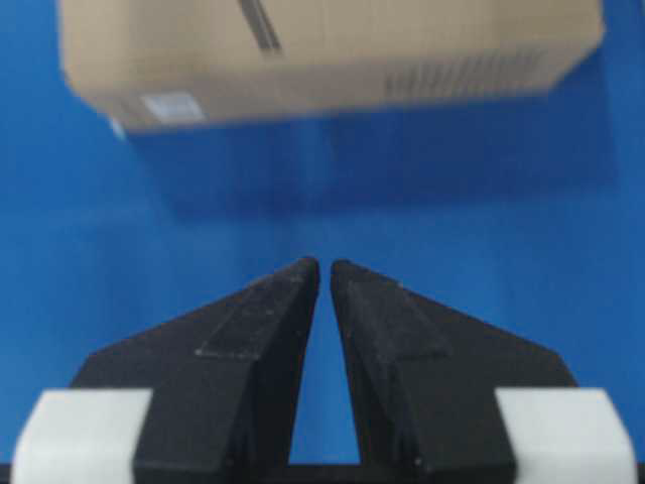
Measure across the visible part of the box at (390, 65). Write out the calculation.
Physical size ≈ 20.6 cm
Opposite edges: (63, 65), (574, 65)
Size in the image = 574 - 63 = 511 px
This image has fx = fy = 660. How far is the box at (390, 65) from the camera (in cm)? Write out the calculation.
Distance from the camera = focal length × physical size / size in the image = 660 × 20.6 / 511 = 26.6 cm
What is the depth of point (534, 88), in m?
0.300
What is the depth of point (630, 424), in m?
0.296
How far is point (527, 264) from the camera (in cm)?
30.3
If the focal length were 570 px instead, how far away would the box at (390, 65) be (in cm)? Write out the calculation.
Distance from the camera = focal length × physical size / size in the image = 570 × 20.6 / 511 = 23.0 cm
